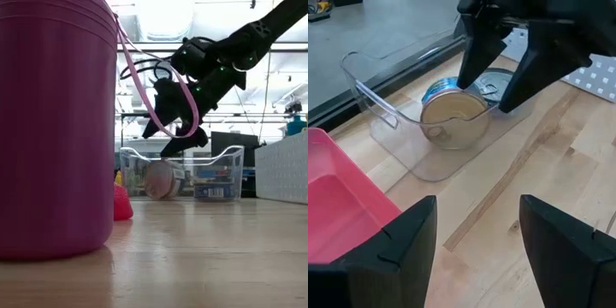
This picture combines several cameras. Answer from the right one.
* **distance, fingertips to the tin can at (452, 109):** 23.6 cm
